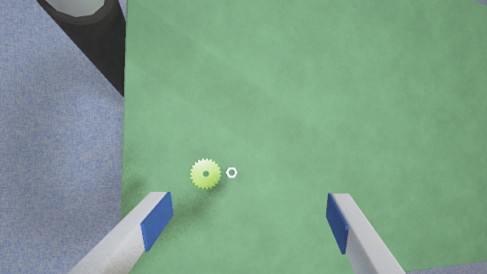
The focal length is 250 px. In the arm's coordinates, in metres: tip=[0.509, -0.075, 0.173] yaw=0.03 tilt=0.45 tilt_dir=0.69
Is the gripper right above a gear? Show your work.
Gear: at (199, 173)
Where the gripper would land: (201, 170)
Error right in the image ≈ -0.003 m
Error up in the image ≈ -0.004 m
Image right, in the arm's axes = (cos(yaw), sin(yaw)) = (cos(0.03), sin(0.03)) = (1.000, 0.030)
Image up, in the arm's axes = (-sin(yaw), cos(yaw)) = (-0.030, 1.000)
Move = error right · image right + error up · image up = -0.003 · (1.000, 0.030) + (-0.004) · (-0.030, 1.000) = (-0.003, -0.004) m
Target = tip + move = (0.509, -0.075) + (-0.003, -0.004) = (0.506, -0.079) m
Distance to move = √((-0.003)² + (-0.004)²) = 0.005 m
Lined up (within 0.02 m)? 0.005 < 0.02, so yes
